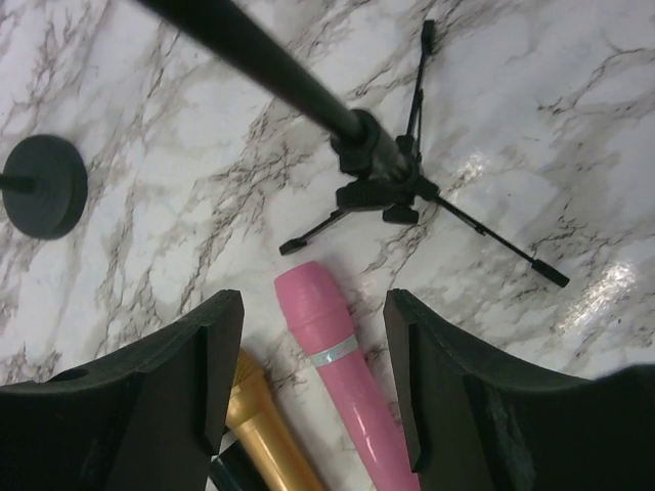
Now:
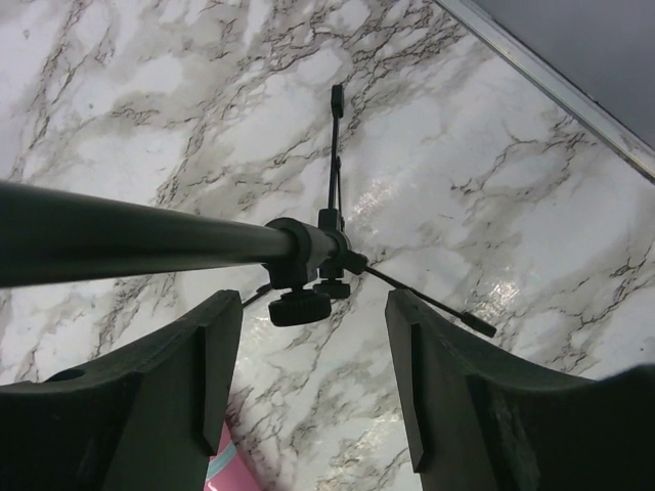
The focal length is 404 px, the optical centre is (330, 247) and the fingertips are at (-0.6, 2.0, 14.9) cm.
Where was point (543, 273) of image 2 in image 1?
[645, 196]
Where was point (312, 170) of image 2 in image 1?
[392, 99]
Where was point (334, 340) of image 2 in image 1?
[409, 265]
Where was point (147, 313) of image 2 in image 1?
[239, 239]
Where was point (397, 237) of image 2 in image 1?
[477, 162]
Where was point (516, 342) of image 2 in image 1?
[608, 271]
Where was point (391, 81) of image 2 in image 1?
[476, 1]
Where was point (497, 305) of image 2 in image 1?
[587, 231]
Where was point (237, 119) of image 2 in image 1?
[322, 55]
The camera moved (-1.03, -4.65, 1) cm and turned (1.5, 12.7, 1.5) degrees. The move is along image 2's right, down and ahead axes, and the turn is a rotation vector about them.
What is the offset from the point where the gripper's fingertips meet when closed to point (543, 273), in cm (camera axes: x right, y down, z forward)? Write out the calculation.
In image 1: (645, 196)
Lens distortion: small
Without the rotation = (645, 196) rotated by (-1.5, -12.7, -1.5) degrees = (519, 206)
Disparity in y = 206 - 273 = -67 px
Pixels from centre = 206 - 247 = -41 px
Depth = (focal length * move down - pixels from centre * move ahead) / disparity = (404 * (-4.65) - (-41) * 1) / (-67) = (-1878.6 - (-41)) / (-67) = -1837.6 / (-67) = 27.4 cm
Right of the camera ≈ 14.6 cm
Down from the camera ≈ 1.8 cm
Offset = (right, down, depth) - fingertips = (14.6, 1.8, 27.4) - (-0.6, 2.0, 14.9) = (15.2, -0.2, 12.5) cm
If I closed now, would that point be between the fingertips? no
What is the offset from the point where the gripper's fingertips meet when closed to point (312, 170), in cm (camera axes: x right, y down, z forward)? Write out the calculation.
In image 1: (392, 99)
Lens distortion: small
Without the rotation = (392, 99) rotated by (-1.5, -12.7, -1.5) degrees = (298, 112)
Disparity in y = 112 - 170 = -58 px
Pixels from centre = 112 - 247 = -135 px
Depth = (focal length * move down - pixels from centre * move ahead) / disparity = (404 * (-4.65) - (-135) * 1) / (-58) = (-1878.6 - (-135)) / (-58) = -1743.6 / (-58) = 30.1 cm
Right of the camera = (x - centre x) * depth / focal length = (312 - 330) * 30.1 / 404 = -1.3 cm
Down from the camera = (y - centre y) * depth / focal length = (170 - 247) * 30.1 / 404 = -5.7 cm
Offset = (right, down, depth) - fingertips = (-1.3, -5.7, 30.1) - (-0.6, 2.0, 14.9) = (-0.7, -7.7, 15.2) cm
If I closed now, would that point be between the fingertips? no
